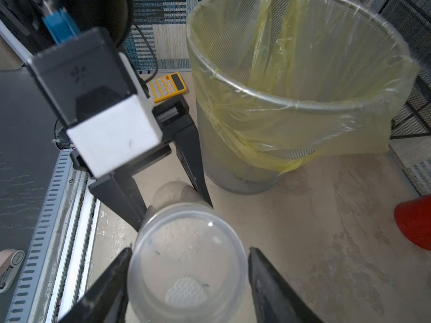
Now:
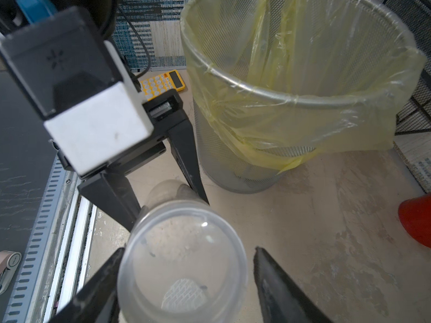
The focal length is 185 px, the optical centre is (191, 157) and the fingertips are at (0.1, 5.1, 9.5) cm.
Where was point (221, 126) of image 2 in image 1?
[224, 129]
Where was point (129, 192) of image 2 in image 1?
[135, 192]
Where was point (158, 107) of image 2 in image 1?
[165, 112]
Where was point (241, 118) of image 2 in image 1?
[244, 121]
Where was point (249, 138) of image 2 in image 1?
[251, 140]
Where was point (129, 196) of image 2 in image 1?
[135, 196]
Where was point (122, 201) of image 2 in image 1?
[129, 201]
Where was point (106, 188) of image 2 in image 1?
[115, 188]
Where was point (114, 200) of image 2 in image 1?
[122, 200]
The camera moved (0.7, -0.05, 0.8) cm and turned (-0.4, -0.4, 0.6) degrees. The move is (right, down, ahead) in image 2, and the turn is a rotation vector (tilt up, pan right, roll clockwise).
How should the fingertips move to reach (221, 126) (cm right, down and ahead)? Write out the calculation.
Same point in image 1: (224, 129)
Lens distortion: small
With the camera's turn undone = (224, 129) rotated by (0.4, 0.4, -0.6) degrees = (225, 127)
Disparity in x = 225 − 221 = 4 px, too small to triangulate
Estimated depth ≈ 22.8 cm
Right of the camera ≈ 3.7 cm
Down from the camera ≈ -3.5 cm
Offset = (right, down, depth) − fingertips = (3.7, -3.5, 22.8) − (0.1, 5.1, 9.5) = (3.6, -8.6, 13.3) cm
If I closed now, would that point be between the fingertips? no
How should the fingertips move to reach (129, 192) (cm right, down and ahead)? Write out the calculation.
Same point in image 1: (135, 192)
Lens distortion: small
With the camera's turn undone = (135, 192) rotated by (0.4, 0.4, -0.6) degrees = (137, 191)
Disparity in x = 137 − 129 = 8 px, too small to triangulate
Estimated depth ≈ 16.0 cm
Right of the camera ≈ -5.4 cm
Down from the camera ≈ 2.8 cm
Offset = (right, down, depth) − fingertips = (-5.4, 2.8, 16.0) − (0.1, 5.1, 9.5) = (-5.5, -2.3, 6.5) cm
If I closed now, would that point be between the fingertips? no
